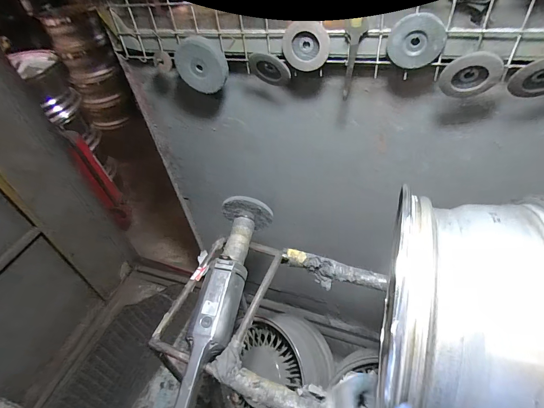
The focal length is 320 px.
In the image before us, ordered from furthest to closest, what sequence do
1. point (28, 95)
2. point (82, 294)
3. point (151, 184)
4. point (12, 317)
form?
1. point (151, 184)
2. point (82, 294)
3. point (12, 317)
4. point (28, 95)

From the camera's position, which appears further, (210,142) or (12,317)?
(12,317)

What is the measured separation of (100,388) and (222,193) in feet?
3.169

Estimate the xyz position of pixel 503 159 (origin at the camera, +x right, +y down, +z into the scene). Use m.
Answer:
(0.498, -0.096, 0.689)

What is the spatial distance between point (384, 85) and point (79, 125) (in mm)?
1658

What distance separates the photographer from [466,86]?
57.9cm

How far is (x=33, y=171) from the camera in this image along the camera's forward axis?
1.204 metres

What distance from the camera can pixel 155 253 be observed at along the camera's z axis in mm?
1704

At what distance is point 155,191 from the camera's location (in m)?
2.302

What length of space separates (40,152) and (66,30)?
1619 millimetres

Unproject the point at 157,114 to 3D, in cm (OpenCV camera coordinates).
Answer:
(-32.7, -25.6, 91.5)

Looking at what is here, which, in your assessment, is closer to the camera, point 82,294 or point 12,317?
point 12,317

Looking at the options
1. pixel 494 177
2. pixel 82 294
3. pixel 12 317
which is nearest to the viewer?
pixel 494 177

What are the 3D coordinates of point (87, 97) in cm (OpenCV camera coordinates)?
(-136.1, -78.8, 235.8)

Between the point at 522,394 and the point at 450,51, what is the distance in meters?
0.520

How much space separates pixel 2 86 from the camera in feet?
3.364

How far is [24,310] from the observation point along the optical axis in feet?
4.100

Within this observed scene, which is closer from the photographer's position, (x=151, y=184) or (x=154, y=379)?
(x=154, y=379)

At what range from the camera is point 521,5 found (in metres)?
0.490

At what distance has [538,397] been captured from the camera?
0.318 metres

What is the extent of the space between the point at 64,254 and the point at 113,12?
3.433 feet

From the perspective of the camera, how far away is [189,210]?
1.170 meters

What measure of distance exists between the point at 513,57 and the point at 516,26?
0.156 feet
